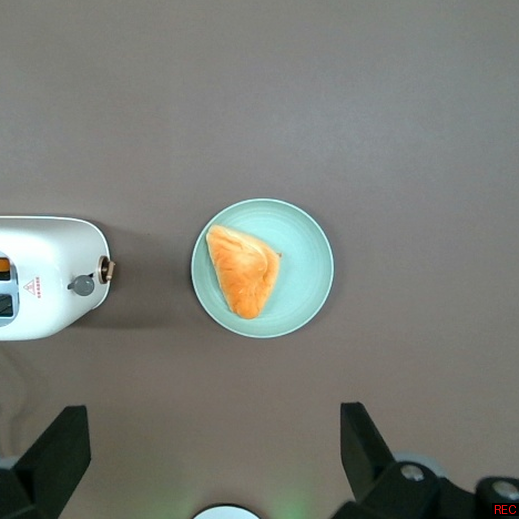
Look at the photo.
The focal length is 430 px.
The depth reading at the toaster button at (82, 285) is 49.0 centimeters.
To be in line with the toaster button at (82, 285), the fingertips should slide 17.9 centimeters left.
